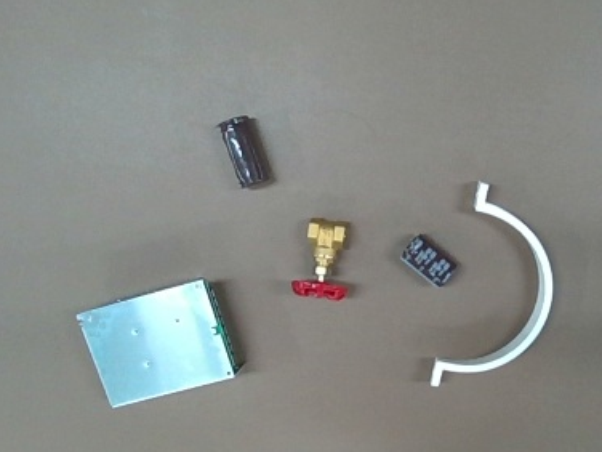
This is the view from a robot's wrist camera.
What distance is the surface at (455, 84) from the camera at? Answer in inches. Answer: 22.2 inches
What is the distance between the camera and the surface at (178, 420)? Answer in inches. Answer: 25.4 inches
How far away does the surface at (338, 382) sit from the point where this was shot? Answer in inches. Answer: 24.2 inches
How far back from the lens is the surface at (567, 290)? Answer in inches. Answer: 22.3 inches
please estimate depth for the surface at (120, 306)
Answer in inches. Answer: 23.7 inches
